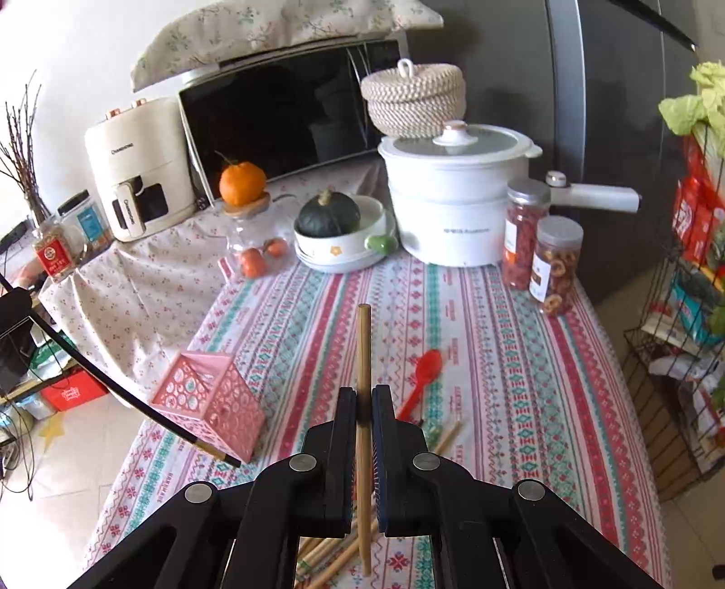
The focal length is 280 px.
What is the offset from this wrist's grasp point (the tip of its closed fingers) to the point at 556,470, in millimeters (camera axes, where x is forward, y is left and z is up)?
(119, -179, -118)

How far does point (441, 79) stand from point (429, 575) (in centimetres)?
58.8

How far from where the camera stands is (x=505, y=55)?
1.682 ft

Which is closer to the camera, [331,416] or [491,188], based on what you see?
[331,416]

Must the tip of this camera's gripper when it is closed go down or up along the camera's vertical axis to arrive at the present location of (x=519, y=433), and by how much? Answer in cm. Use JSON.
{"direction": "down", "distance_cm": 9.1}

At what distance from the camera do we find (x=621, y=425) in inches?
9.98

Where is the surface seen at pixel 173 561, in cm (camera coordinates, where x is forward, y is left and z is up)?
(4.1, 3.6, -4.8)

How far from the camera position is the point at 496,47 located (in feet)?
1.703

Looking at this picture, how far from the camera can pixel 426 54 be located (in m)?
0.645

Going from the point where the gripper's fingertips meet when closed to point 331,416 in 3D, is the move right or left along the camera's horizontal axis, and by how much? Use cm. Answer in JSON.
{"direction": "left", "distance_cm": 3.7}

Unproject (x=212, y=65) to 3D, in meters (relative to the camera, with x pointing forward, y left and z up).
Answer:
(0.449, 0.277, 0.435)

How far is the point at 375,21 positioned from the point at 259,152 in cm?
35.9

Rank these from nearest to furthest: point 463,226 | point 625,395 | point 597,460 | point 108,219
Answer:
point 597,460 < point 625,395 < point 463,226 < point 108,219

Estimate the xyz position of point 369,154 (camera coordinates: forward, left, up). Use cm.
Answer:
(72.1, -1.3, 34.8)

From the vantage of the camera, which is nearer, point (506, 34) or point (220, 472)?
point (220, 472)

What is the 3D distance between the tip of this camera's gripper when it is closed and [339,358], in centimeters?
28.9

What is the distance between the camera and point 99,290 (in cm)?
62.0

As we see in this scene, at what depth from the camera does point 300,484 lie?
69 mm

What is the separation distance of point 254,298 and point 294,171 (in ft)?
0.967

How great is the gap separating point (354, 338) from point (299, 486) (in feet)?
1.207

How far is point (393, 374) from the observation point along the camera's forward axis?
38.2 centimetres

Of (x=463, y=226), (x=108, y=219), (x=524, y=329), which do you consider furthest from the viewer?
(x=108, y=219)

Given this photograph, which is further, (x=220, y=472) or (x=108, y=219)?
(x=108, y=219)

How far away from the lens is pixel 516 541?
56 millimetres

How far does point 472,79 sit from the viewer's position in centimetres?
64.7

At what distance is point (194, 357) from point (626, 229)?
3.199ft

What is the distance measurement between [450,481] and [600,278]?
2.951 feet
